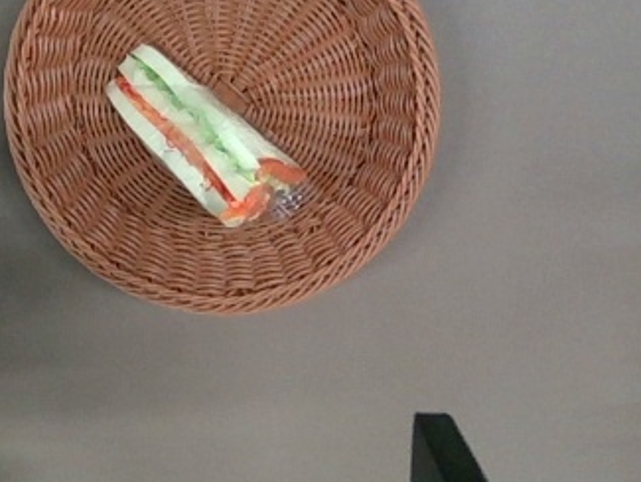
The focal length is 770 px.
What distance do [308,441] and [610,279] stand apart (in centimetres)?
27.9

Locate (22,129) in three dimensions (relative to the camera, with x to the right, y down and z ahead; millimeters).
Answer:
(-203, -76, 501)

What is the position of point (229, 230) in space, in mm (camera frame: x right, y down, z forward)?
(-70, -9, 579)

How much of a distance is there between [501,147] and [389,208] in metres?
0.110

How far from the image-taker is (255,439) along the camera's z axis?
0.661 metres

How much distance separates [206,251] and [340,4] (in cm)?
20.6

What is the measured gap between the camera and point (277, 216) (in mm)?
578

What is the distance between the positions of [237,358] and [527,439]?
0.255 meters

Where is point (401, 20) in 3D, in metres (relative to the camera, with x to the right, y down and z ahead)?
(0.052, -0.142, 0.491)

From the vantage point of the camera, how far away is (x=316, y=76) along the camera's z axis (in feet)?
1.775

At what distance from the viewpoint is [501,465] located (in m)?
0.684

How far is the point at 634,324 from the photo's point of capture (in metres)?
0.645

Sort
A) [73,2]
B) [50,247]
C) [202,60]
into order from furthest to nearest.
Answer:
[50,247] → [202,60] → [73,2]

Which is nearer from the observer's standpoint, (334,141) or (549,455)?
(334,141)

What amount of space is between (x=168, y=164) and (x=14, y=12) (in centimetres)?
17.9

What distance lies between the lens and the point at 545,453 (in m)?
0.683

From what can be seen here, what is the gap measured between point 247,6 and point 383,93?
11.4cm

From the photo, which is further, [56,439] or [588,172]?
[56,439]

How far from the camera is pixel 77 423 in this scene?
0.646 m

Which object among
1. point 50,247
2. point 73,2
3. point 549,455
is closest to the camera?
point 73,2

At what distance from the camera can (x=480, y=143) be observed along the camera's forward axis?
584mm

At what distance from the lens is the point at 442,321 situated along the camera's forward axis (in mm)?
633

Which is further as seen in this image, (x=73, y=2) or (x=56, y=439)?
(x=56, y=439)
